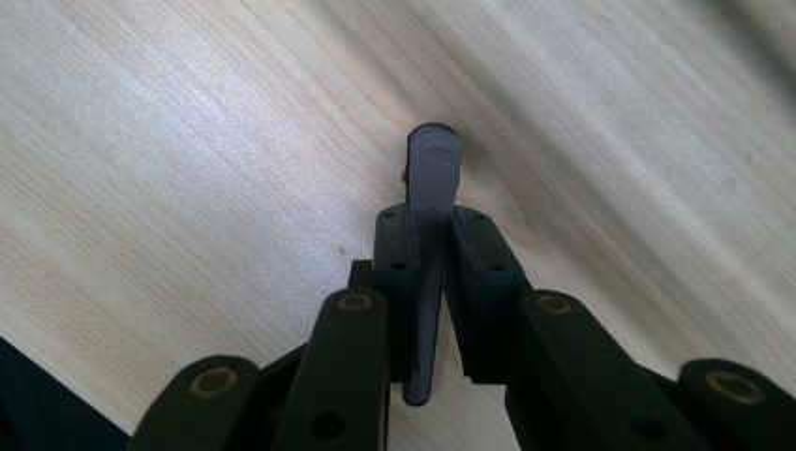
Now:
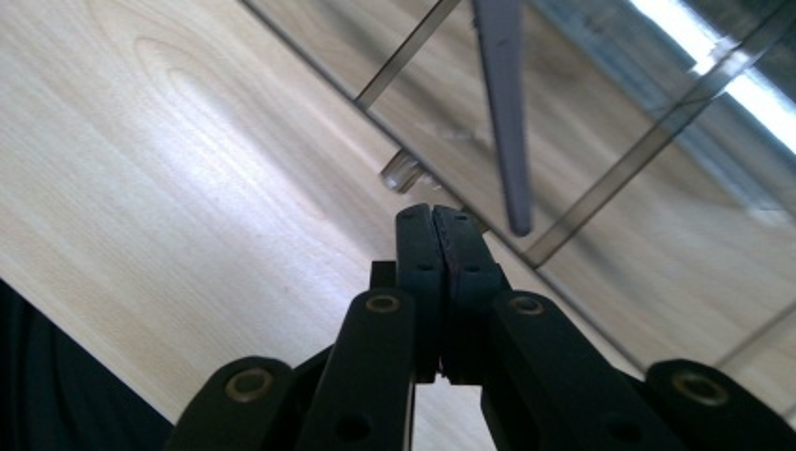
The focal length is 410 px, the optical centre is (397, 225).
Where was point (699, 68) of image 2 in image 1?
out of view
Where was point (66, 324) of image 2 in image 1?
out of view
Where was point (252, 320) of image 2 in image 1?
[284, 301]
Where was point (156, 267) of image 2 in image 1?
[118, 209]
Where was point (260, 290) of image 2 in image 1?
[297, 251]
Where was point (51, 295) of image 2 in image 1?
out of view
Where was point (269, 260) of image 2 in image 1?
[314, 200]
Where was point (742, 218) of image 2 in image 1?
out of view
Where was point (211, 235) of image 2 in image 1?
[211, 154]
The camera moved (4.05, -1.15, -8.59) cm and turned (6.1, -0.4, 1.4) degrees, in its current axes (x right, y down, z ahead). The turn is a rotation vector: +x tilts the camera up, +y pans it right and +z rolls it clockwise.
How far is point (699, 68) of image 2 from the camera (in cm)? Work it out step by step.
Same point in image 1: out of view, so can't triangulate
Estimated depth ≈ 18.6 cm
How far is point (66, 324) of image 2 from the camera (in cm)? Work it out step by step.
Same point in image 1: out of view, so can't triangulate
Estimated depth ≈ 20.8 cm
